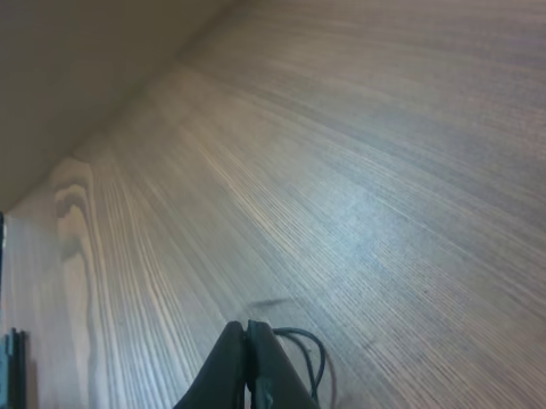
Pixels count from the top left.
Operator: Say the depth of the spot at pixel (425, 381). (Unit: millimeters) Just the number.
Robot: 254
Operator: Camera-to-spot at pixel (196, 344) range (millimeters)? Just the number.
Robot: 353
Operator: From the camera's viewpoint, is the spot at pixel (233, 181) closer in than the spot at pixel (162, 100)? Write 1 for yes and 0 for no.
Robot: 1
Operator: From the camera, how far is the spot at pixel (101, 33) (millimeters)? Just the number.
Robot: 692
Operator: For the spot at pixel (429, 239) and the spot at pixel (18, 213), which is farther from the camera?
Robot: spot at pixel (18, 213)
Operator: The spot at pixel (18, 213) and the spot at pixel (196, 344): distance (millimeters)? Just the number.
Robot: 607
